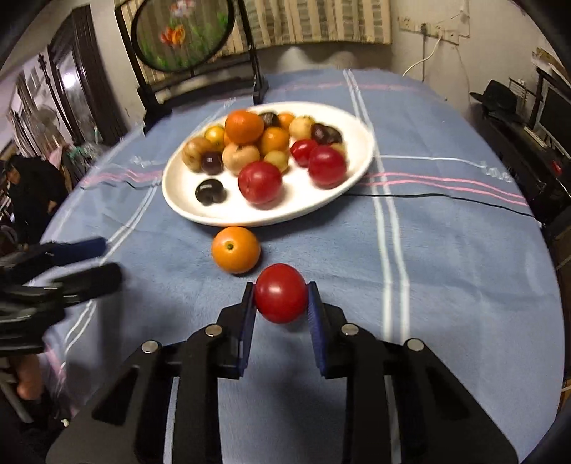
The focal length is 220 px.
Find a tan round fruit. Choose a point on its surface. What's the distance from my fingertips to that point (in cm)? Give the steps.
Where the fingertips would meet: at (284, 293), depth ≈ 12.9 cm
Tan round fruit: at (236, 157), depth ≈ 23.2 cm
Ahead = object depth - fingertip depth = 23.2 - 12.9 = 10.3 cm
Right of the fingertips ≈ -5.3 cm
Down from the fingertips ≈ -12.2 cm
Straight-line distance = sqrt(ahead^2 + right^2 + down^2) = sqrt(10.3^2 + (-5.3)^2 + (-12.2)^2) = 16.8 cm
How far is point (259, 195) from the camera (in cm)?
19.3
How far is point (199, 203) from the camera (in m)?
0.231
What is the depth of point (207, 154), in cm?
25.3
